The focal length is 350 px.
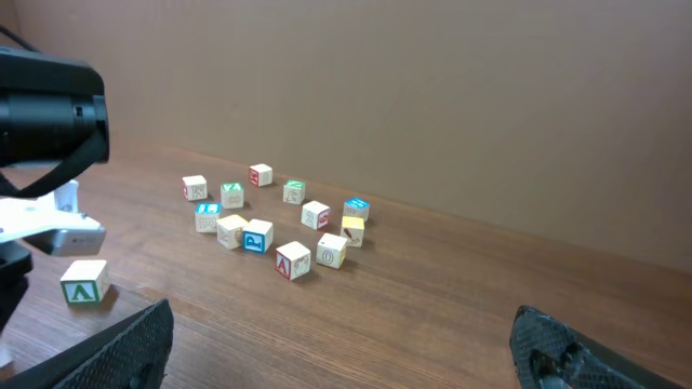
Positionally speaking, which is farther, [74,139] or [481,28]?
[481,28]

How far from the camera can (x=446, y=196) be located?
610mm

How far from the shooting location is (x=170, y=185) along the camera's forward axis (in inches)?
23.39

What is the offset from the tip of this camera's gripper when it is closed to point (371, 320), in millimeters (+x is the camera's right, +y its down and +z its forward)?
(30, 95, 264)

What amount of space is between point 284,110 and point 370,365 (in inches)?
19.01

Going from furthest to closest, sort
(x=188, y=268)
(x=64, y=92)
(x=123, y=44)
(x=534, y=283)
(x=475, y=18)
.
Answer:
(x=123, y=44), (x=475, y=18), (x=534, y=283), (x=188, y=268), (x=64, y=92)

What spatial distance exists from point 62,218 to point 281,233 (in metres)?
0.262

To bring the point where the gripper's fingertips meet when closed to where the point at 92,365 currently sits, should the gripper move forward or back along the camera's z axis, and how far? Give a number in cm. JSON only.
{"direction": "back", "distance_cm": 3.0}

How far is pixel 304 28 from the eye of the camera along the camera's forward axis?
590 mm

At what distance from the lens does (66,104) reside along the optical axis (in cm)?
21.8

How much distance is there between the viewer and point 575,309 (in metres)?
0.411

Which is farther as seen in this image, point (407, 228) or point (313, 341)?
point (407, 228)

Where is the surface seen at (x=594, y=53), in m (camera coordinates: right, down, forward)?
(0.342, -0.191, 0.473)

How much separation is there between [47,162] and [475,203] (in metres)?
0.561

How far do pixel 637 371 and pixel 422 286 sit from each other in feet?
1.211

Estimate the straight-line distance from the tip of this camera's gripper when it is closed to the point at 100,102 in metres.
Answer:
0.232

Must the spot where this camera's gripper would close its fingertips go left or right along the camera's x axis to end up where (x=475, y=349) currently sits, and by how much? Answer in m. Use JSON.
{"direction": "right", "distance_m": 0.129}

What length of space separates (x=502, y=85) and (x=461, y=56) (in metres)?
0.075

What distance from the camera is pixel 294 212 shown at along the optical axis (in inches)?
21.78

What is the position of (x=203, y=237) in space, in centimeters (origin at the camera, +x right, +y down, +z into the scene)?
(-18.4, 5.8, 46.4)

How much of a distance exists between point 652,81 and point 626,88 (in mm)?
28

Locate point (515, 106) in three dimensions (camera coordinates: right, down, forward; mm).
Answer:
(260, -131, 526)

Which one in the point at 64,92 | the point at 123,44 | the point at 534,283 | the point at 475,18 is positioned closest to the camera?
the point at 64,92

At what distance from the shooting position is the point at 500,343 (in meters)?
0.349

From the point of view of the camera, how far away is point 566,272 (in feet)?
1.585

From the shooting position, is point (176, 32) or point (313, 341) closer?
point (313, 341)

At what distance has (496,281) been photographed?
17.54 inches
